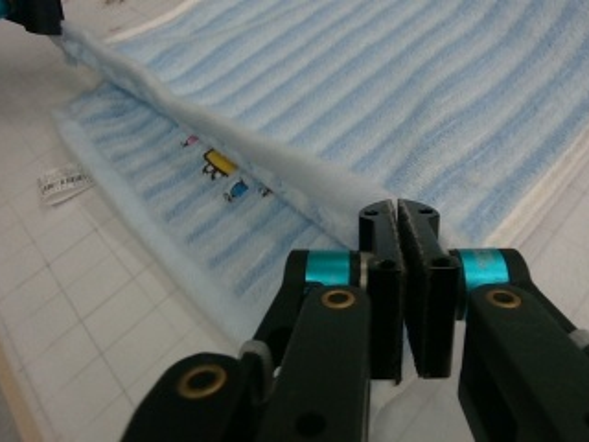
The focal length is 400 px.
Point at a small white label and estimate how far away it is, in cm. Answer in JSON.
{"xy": [63, 185], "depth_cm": 20.4}
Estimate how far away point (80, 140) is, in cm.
22.4
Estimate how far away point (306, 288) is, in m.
0.08
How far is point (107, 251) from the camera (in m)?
0.17
